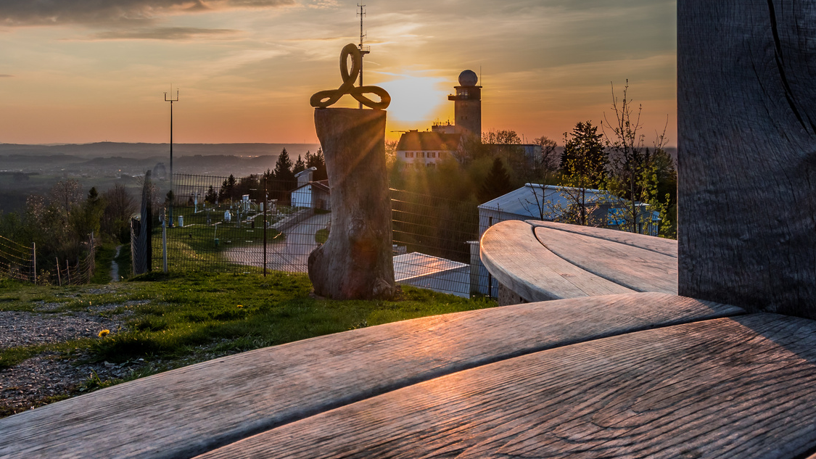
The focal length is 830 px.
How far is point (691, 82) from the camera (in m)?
2.488
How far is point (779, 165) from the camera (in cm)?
235.2
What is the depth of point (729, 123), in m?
2.425
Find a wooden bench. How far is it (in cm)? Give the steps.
Pixel: (574, 261)
Edges: (481, 257), (676, 265)
Apparent size = sqrt((676 - 481)^2 + (265 - 257)^2) = 195 px
True size ≈ 95.0 cm
Distance from the camera = focal length * true size / apparent size = 830 * 95.0 / 195 = 404.4 cm
